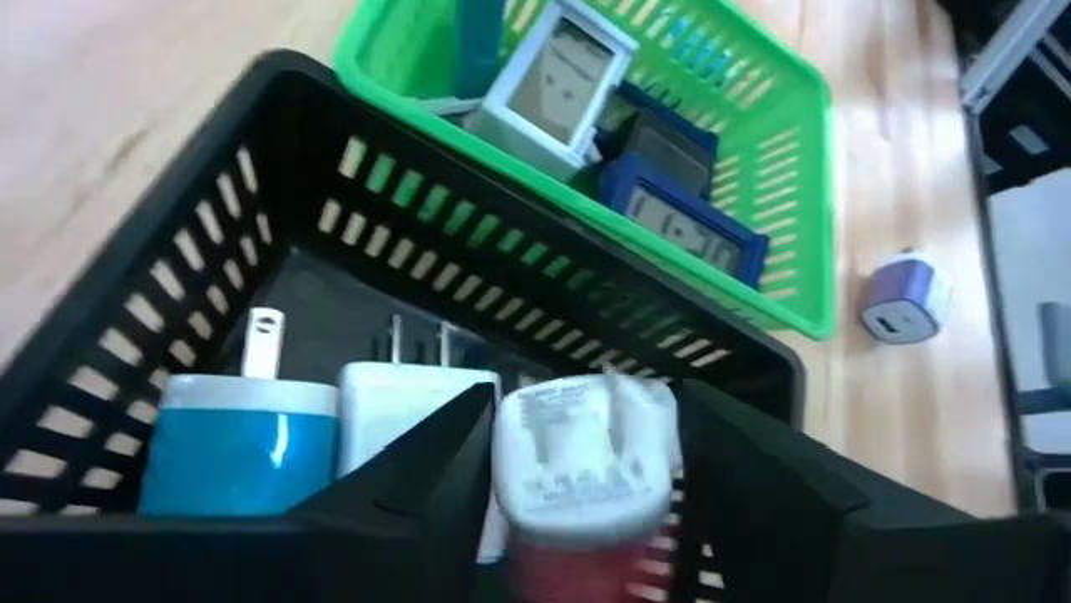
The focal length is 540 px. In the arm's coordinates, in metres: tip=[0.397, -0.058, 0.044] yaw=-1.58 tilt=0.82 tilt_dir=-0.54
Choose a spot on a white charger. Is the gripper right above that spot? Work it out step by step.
White charger: at (392, 392)
Where the gripper would land: (590, 401)
Gap right in the picture ≈ -0.033 m
Gap up in the picture ≈ 0.004 m
Picture right, in the arm's axes = (cos(yaw), sin(yaw)) = (cos(-1.58), sin(-1.58)) = (-0.009, -1.000)
Picture up, in the arm's axes = (-sin(yaw), cos(yaw)) = (1.000, -0.009)
Move = gap right · picture right + gap up · picture up = -0.033 · (-0.009, -1.000) + 0.004 · (1.000, -0.009) = (0.004, 0.033) m
Goal = tip + move = (0.397, -0.058) + (0.004, 0.033) = (0.401, -0.025) m
Distance to move = √(0.004² + 0.033²) = 0.033 m
Lined up (within 0.02 m)? 0.033 ≥ 0.02, so no
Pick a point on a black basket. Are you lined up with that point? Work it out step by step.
Black basket: at (303, 175)
Where the gripper would land: (590, 401)
Gap right in the picture ≈ -0.058 m
Gap up in the picture ≈ 0.052 m
Picture right, in the arm's axes = (cos(yaw), sin(yaw)) = (cos(-1.58), sin(-1.58)) = (-0.009, -1.000)
Picture up, in the arm's axes = (-sin(yaw), cos(yaw)) = (1.000, -0.009)
Move = gap right · picture right + gap up · picture up = -0.058 · (-0.009, -1.000) + 0.052 · (1.000, -0.009) = (0.053, 0.058) m
Goal = tip + move = (0.397, -0.058) + (0.053, 0.058) = (0.450, 0.000) m
Distance to move = √(0.053² + 0.058²) = 0.079 m
Lined up (within 0.02 m)? 0.079 ≥ 0.02, so no
